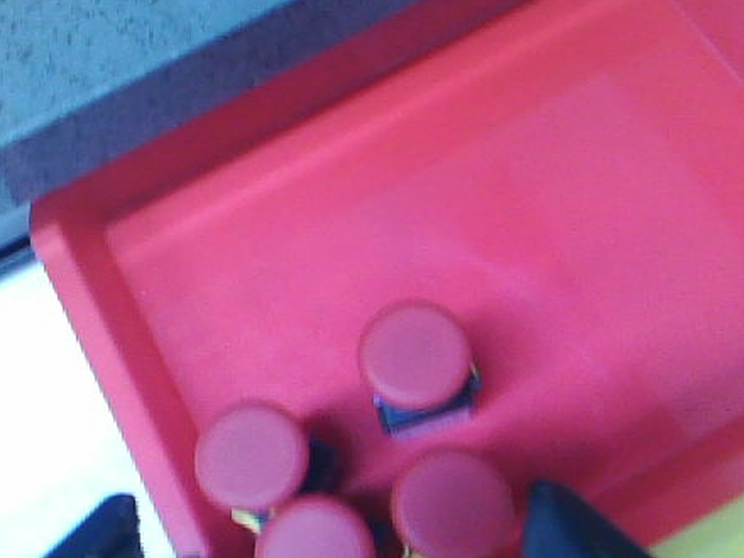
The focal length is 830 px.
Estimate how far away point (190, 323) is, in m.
0.370
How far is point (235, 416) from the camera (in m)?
0.276
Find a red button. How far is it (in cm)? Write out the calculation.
Location: (452, 503)
Edges: (412, 467), (496, 551)
Span in pixels = sqrt((496 - 412)**2 + (551 - 467)**2) = 119 px
Physical span ~ 3.5 cm
Distance = focal length * physical span / span in pixels = 830 * 3.5 / 119 = 24.4 cm
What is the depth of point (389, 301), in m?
0.362
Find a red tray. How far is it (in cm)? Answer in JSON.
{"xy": [624, 175], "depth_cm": 36.6}
